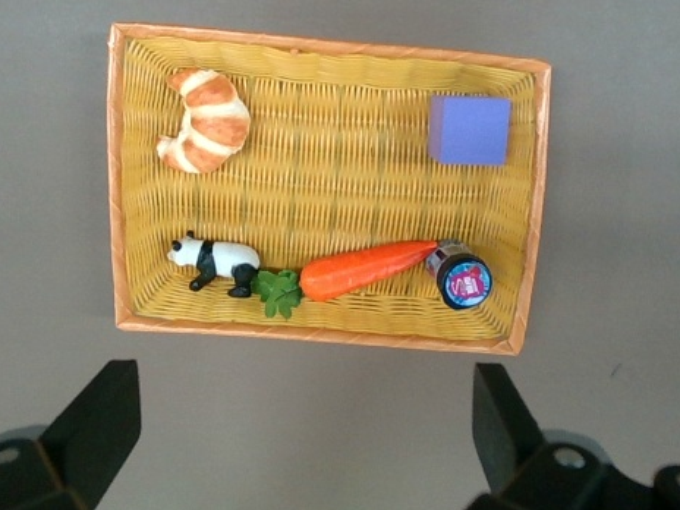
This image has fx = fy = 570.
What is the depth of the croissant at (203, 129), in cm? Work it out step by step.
Physical size ≈ 9.6 cm
Edges: (197, 172), (213, 70)
Size in pixels = √((213 − 197)² + (172 − 70)²) = 103 px
Distance = focal length × physical size / size in pixels = 570 × 9.6 / 103 = 53.1 cm
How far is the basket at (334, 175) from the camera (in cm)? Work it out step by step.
Physical size ≈ 39.6 cm
Edges: (109, 175), (541, 203)
Size in pixels = √((541 − 109)² + (203 − 175)²) = 433 px
Distance = focal length × physical size / size in pixels = 570 × 39.6 / 433 = 52.1 cm
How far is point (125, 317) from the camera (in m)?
0.539
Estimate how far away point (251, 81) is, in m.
0.559
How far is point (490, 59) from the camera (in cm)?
50.6
